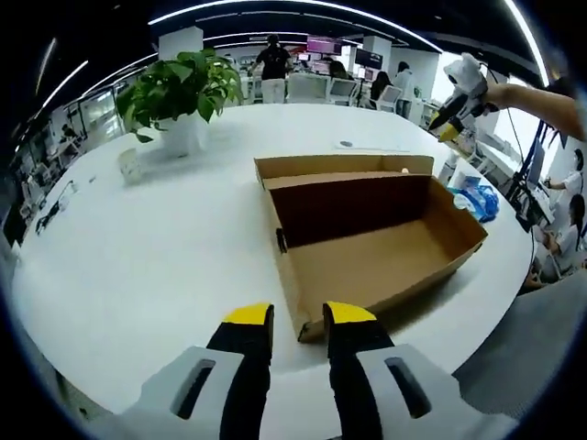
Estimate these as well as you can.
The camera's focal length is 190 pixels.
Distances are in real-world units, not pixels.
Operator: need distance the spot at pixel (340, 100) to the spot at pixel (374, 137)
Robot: Approximately 2.261 m
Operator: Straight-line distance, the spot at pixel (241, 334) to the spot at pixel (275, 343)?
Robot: Approximately 0.132 m
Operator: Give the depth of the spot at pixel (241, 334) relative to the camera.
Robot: Approximately 0.075 m
